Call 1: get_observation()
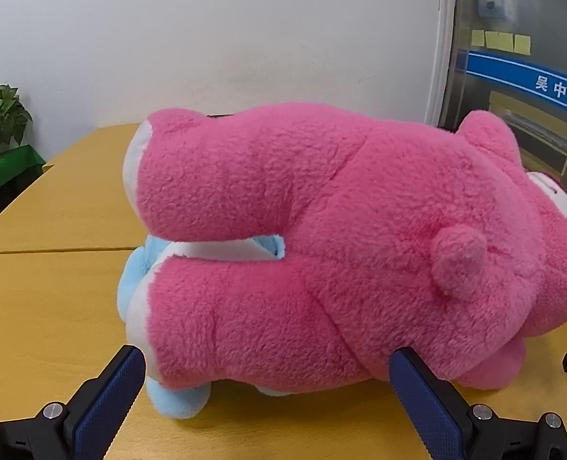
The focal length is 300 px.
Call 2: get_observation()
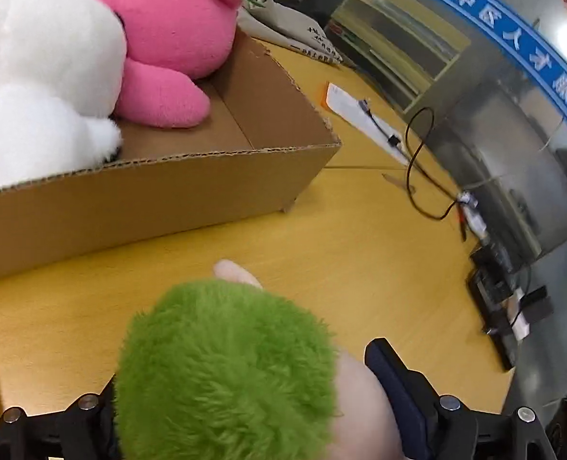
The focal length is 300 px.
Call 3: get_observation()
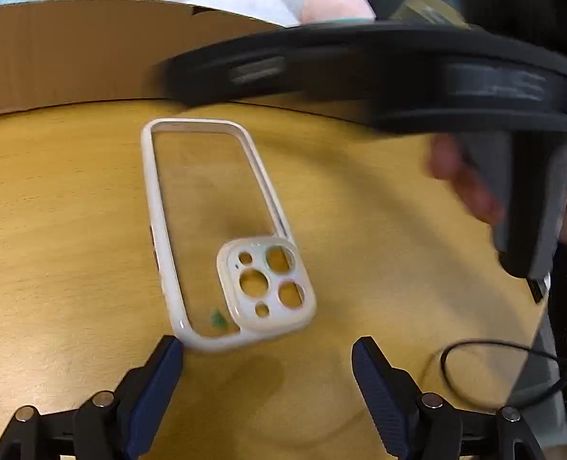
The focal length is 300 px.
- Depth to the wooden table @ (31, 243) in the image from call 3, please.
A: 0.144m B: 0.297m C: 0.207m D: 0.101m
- D: 0.101m
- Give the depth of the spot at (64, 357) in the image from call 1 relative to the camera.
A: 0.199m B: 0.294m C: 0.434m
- A: 0.199m
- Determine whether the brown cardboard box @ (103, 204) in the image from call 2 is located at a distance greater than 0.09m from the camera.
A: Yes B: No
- A: Yes
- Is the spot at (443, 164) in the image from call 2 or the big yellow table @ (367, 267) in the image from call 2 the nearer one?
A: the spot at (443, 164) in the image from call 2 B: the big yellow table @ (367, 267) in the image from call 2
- B: the big yellow table @ (367, 267) in the image from call 2
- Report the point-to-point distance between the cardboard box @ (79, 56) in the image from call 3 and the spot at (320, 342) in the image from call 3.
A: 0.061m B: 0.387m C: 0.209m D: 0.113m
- C: 0.209m
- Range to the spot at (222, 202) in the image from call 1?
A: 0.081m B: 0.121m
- B: 0.121m
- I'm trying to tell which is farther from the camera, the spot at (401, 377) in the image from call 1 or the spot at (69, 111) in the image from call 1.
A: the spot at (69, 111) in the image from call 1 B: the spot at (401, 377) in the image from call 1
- A: the spot at (69, 111) in the image from call 1
